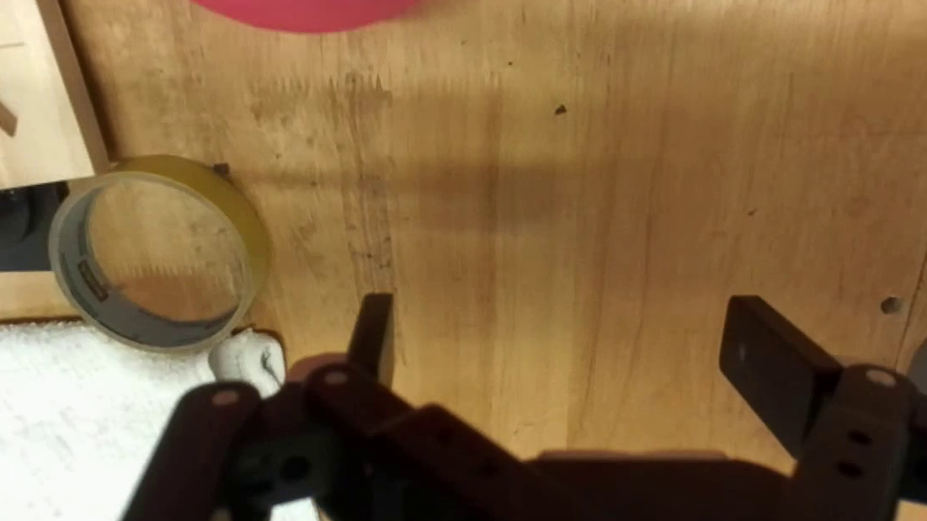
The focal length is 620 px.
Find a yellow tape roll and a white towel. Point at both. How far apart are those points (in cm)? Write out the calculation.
Yellow tape roll: pixel (155, 333), depth ≈ 27.5 cm
White towel: pixel (46, 402), depth ≈ 29.4 cm
Difference across the image ≈ 7.0 cm
Depth difference = 29.4 - 27.5 = 1.9 cm
Distance = sqrt(difference across the image^2 + depth difference^2) = sqrt(7.0^2 + 1.9^2) = 7.3 cm
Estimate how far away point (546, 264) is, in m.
0.274
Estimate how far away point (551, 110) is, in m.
0.248
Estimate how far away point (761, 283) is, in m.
0.276
